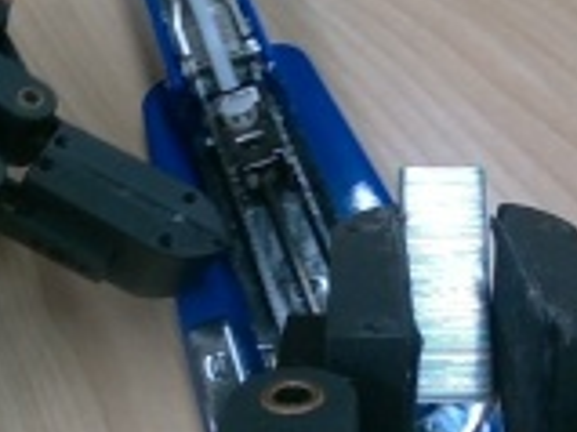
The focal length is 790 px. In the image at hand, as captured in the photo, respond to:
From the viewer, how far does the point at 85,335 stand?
0.196 m

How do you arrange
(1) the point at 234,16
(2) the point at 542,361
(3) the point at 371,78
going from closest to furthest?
(2) the point at 542,361, (1) the point at 234,16, (3) the point at 371,78

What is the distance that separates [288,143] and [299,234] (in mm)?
24

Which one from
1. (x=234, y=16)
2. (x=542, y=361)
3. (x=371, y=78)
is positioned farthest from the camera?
(x=371, y=78)

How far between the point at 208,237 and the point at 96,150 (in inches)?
1.40

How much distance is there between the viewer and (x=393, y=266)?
0.084m

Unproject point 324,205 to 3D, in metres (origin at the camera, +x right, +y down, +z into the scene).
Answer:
(0.009, -0.003, 0.186)

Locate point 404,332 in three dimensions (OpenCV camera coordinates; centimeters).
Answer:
(1.1, 1.1, 7.3)

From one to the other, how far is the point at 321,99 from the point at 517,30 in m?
0.067

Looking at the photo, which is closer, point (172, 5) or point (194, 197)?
point (194, 197)

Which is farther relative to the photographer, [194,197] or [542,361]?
[194,197]

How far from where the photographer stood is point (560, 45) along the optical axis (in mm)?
226

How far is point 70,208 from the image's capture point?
18.9 centimetres

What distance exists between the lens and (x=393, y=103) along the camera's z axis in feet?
0.741

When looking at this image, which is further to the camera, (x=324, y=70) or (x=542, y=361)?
(x=324, y=70)

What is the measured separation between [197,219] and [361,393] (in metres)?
0.118

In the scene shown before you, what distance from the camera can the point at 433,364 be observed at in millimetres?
90

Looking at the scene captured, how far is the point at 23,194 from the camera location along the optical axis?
0.192 metres

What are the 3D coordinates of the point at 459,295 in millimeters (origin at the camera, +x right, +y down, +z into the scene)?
(21, 10, 92)

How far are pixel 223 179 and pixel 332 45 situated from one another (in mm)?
75

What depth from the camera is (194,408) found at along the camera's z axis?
0.178 m

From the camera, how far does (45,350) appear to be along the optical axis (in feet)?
0.641

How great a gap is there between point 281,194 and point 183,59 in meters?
0.045
